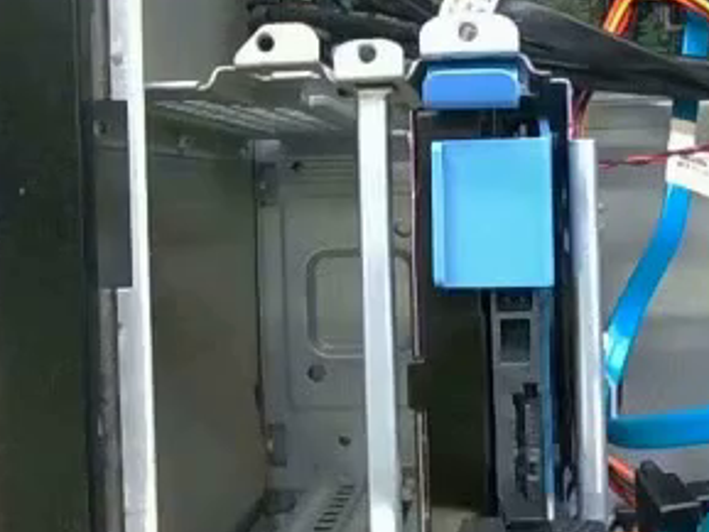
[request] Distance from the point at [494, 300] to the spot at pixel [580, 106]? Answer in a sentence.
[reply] The 3D distance between the spot at pixel [580, 106] and the point at [494, 300] comes to 0.098 m.
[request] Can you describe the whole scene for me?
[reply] This looks like the inside of a computer case, with a mostly empty grey metal bay on the left and a narrow slot holding dark hardware and blue plastic parts to its right. Light metal strips run up and down the frame, with tabs that have holes in them along the top. On the right there are flat blue cables, along with red, orange and yellow wires and some black cabling.
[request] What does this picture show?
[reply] It shows the inside of what looks like a computer case, with an open metal bay, a bright blue plastic piece beside it and blue and coloured cables on the right.
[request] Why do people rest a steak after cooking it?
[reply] Resting helps the meat hold on to its juices when it's cut.
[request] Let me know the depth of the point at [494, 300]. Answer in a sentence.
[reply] The depth of the point at [494, 300] is 0.175 m.
